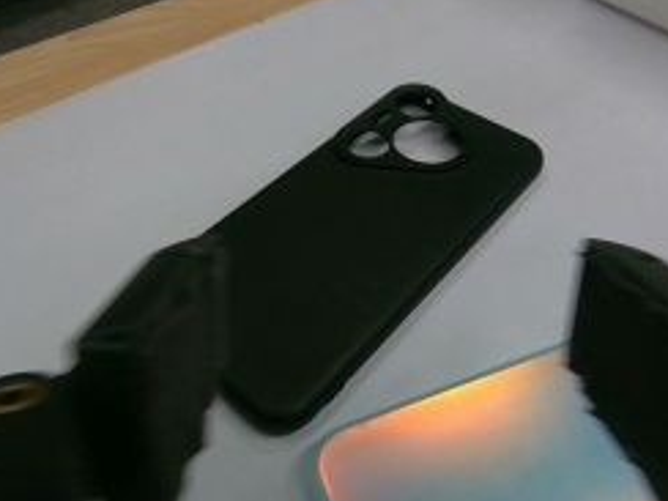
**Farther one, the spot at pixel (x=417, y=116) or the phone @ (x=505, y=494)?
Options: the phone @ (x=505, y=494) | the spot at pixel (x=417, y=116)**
the spot at pixel (x=417, y=116)

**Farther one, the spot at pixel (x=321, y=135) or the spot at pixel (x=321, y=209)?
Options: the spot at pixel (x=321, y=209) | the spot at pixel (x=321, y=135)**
the spot at pixel (x=321, y=135)

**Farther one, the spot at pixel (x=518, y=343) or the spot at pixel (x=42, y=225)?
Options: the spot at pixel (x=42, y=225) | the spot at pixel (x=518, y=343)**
the spot at pixel (x=42, y=225)

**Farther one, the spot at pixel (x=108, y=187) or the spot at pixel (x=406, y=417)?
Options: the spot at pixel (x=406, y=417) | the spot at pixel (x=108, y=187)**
the spot at pixel (x=108, y=187)

